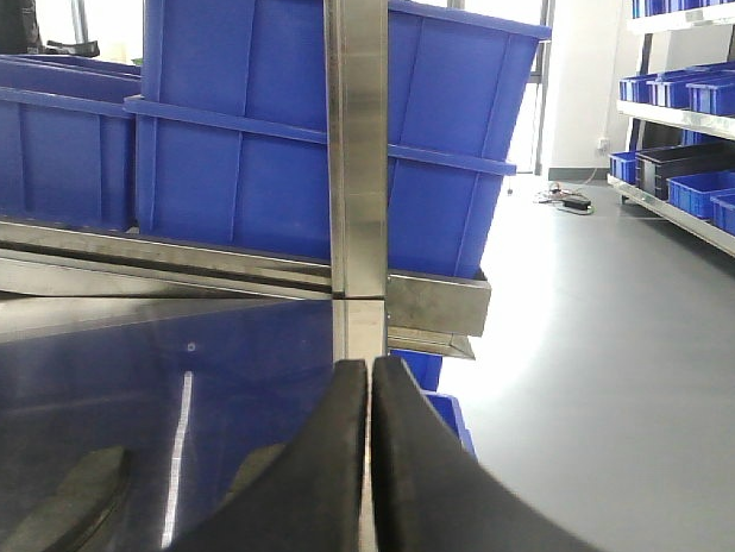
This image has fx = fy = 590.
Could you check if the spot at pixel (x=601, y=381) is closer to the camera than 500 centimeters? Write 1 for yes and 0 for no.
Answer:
1
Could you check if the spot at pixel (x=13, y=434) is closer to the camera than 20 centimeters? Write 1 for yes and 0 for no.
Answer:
0
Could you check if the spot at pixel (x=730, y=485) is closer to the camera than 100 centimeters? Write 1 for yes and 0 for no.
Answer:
0
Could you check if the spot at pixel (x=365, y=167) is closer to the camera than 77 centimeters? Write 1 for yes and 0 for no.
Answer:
1
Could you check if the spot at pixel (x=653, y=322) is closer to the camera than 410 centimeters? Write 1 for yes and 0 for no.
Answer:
1
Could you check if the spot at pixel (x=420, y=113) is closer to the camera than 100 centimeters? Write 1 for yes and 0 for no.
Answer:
1
